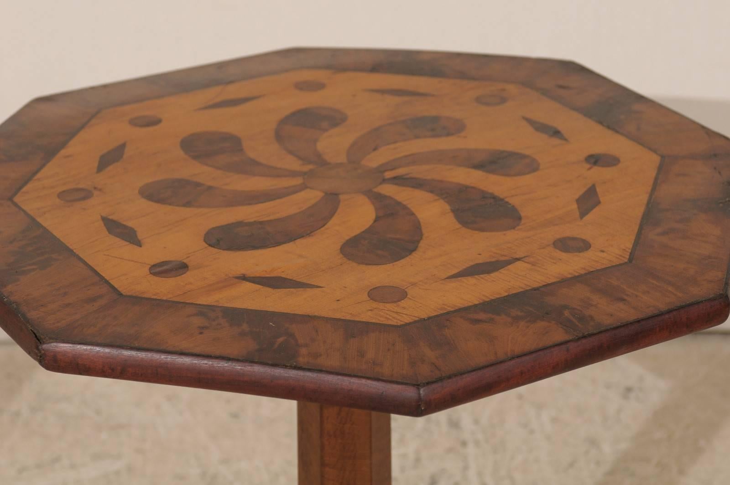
How far is the curved petal inlay at <210, 194> to the light wood inlaid panel at <344, 196>?
9.8 centimeters
How far is the circular center medallion at <343, 178> from where the picture was taken?
119.5 centimeters
distance camera the curved petal inlay at <210, 194>
117.2 centimeters
Distance, the circular center medallion at <343, 178> to the swirling pinwheel inlay at <344, 179>?
0.2 centimeters
